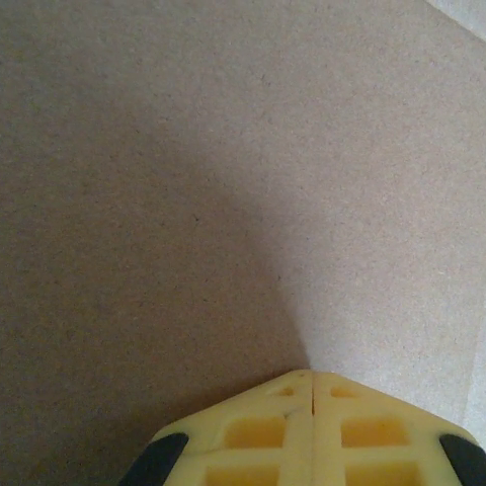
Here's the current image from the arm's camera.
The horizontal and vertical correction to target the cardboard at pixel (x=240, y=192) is 1.4 centimeters left and 4.5 centimeters up.
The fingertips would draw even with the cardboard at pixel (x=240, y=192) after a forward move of 1.0 centimeters.
